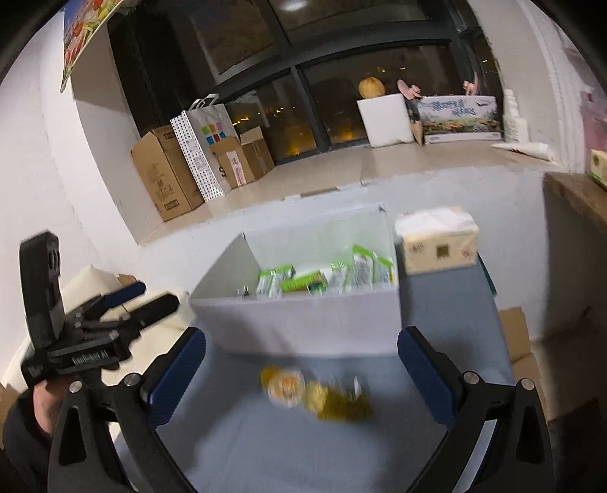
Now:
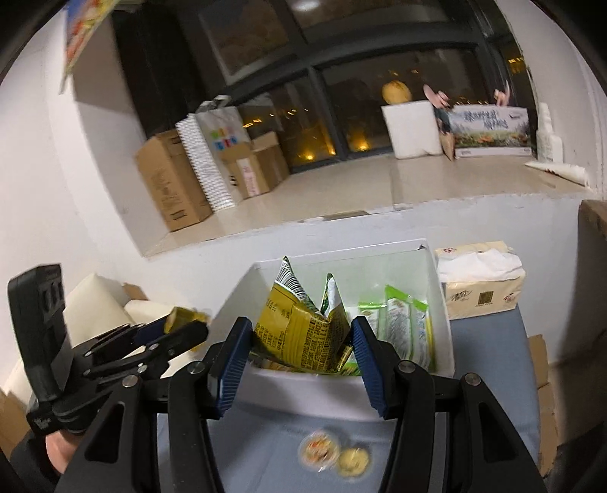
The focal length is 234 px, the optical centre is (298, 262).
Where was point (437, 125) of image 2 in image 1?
[408, 115]
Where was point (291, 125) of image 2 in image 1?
[278, 123]
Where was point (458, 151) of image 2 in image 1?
[427, 137]
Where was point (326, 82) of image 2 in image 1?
[308, 80]
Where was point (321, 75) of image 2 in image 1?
[303, 74]
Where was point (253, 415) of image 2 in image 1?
[237, 363]
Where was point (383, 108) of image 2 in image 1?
[358, 102]
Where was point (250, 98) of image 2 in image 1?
[238, 96]
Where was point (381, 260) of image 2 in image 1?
[346, 223]
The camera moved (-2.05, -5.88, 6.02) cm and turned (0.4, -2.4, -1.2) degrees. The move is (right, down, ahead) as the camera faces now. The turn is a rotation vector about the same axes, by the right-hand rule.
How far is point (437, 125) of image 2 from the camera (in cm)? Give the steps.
Same point in image 1: (408, 115)
Lens distortion: too large to triangulate
Estimated depth ≈ 53.1 cm
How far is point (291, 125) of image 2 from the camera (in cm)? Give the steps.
Same point in image 1: (278, 123)
Lens distortion: too large to triangulate
Estimated depth ≈ 86.8 cm
